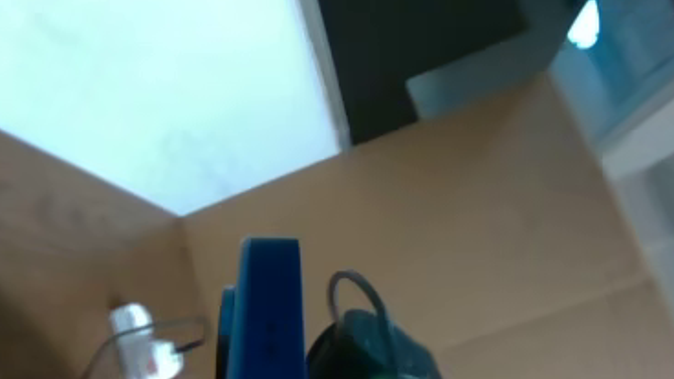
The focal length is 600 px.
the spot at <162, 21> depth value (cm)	57
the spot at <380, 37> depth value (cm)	97
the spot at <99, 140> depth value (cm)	75
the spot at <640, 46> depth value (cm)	327
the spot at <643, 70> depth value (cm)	327
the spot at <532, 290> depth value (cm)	108
